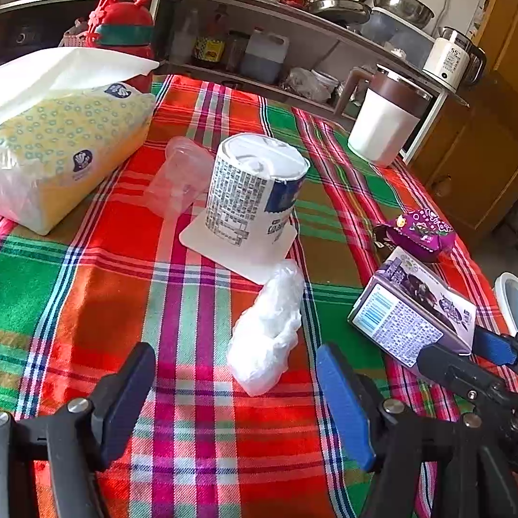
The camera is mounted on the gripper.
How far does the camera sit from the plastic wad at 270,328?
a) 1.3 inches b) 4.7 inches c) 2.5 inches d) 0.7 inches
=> b
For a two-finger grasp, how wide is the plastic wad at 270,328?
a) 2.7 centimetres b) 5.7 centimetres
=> a
